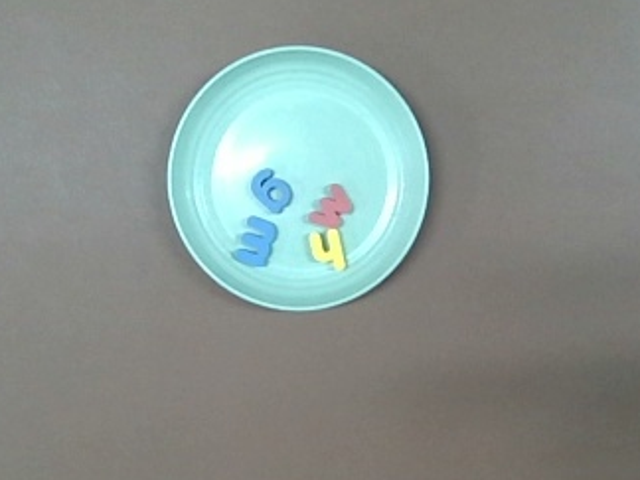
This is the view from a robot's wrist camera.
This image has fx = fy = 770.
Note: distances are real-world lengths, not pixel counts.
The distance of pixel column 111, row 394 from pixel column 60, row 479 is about 8.8 cm.
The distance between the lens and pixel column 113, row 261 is 61.9 cm.
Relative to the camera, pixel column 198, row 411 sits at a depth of 62.6 cm.
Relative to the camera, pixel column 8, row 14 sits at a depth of 60.7 cm.
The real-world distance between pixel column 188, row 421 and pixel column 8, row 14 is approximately 34.8 cm.
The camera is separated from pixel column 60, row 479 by 63.1 cm.
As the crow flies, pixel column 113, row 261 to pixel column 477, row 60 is 32.7 cm.
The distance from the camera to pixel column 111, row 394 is 62.6 cm.
